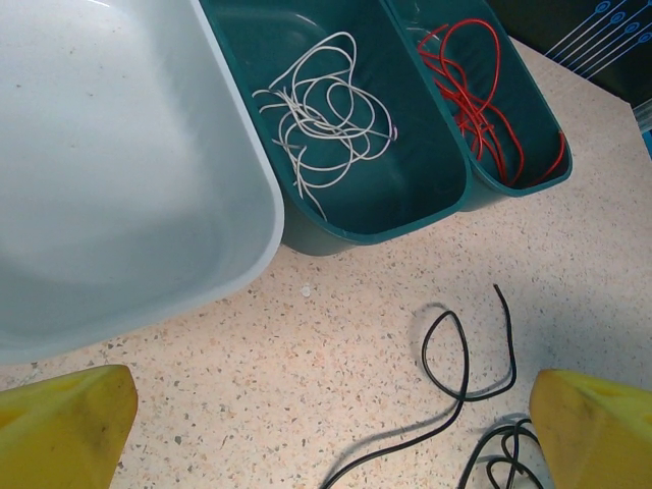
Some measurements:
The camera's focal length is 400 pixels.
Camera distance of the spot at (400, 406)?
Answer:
0.277 meters
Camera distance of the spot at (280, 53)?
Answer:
0.337 meters
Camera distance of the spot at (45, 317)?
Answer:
0.197 meters
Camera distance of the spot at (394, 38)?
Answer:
0.322 meters
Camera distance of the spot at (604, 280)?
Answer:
0.462 meters
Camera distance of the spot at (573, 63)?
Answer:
0.633 meters
